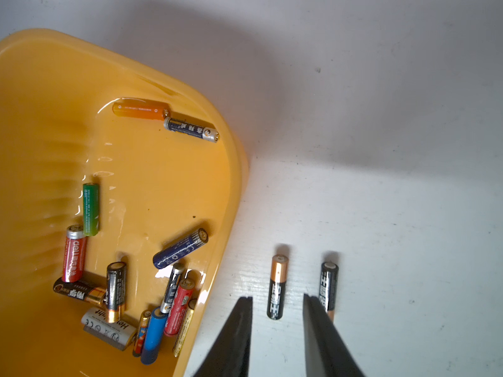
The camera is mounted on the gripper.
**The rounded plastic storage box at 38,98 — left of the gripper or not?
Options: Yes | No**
Yes

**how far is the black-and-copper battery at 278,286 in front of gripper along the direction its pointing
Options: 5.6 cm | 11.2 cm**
5.6 cm

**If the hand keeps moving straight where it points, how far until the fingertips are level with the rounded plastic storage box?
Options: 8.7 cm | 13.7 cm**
8.7 cm

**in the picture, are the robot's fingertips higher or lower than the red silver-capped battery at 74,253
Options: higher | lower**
lower

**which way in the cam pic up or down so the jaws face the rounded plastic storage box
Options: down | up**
up

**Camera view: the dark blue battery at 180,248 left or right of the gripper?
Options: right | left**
left

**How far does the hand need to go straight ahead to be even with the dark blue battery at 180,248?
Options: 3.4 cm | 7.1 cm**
7.1 cm

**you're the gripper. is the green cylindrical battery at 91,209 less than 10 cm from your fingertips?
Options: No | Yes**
No

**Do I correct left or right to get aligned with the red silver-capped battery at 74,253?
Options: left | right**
left

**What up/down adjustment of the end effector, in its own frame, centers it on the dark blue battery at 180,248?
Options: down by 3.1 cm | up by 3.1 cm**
down by 3.1 cm

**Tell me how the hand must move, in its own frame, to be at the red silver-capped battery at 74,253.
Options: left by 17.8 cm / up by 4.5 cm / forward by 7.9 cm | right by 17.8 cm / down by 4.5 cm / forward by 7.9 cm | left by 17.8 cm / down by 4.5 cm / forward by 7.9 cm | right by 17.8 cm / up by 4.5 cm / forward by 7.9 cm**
left by 17.8 cm / down by 4.5 cm / forward by 7.9 cm

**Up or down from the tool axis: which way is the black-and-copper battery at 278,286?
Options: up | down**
down

